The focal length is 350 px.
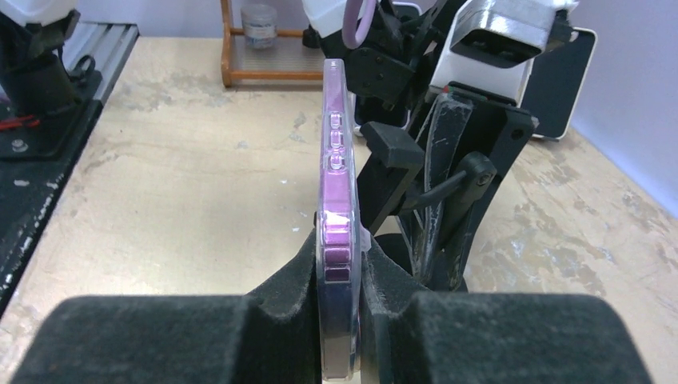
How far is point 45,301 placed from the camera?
0.902 ft

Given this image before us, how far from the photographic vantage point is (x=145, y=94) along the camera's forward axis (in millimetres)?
495

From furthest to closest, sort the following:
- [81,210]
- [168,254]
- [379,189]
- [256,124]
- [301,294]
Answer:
[256,124]
[81,210]
[168,254]
[379,189]
[301,294]

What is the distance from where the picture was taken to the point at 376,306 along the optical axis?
6.6cm

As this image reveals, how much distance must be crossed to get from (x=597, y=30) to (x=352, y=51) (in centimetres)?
49.4

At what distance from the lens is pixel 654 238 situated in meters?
0.403

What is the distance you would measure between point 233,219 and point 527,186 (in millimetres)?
362

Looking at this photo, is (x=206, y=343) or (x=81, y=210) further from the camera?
(x=81, y=210)

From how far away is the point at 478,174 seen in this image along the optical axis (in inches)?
8.20

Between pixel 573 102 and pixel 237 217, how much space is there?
478 millimetres

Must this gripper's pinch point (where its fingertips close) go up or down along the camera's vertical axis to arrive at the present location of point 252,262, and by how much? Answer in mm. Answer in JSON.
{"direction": "down", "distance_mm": 44}

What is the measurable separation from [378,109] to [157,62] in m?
0.446

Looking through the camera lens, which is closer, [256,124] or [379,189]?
[379,189]

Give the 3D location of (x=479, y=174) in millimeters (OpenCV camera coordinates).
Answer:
(80, -14, 208)

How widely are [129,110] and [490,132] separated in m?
0.462

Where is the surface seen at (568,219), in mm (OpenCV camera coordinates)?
(264, 26, 408)

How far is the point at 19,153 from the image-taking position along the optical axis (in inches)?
14.55

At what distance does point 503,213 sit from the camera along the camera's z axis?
40.4 centimetres

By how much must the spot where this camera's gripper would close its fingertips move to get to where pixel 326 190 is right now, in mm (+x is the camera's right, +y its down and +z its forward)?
(-3, -17, -59)

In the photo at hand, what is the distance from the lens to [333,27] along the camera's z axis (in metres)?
0.270

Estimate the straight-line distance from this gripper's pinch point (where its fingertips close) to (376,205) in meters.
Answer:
0.035

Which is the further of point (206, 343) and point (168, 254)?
point (168, 254)

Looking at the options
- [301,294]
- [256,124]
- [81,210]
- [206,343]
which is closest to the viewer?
[206,343]

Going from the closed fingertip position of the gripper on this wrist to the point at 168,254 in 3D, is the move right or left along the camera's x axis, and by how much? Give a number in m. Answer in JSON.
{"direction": "left", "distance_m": 0.161}

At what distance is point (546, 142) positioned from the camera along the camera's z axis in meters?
0.522

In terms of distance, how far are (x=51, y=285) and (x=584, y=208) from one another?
561 mm

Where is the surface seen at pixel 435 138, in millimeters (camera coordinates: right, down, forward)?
(57, -38, 221)
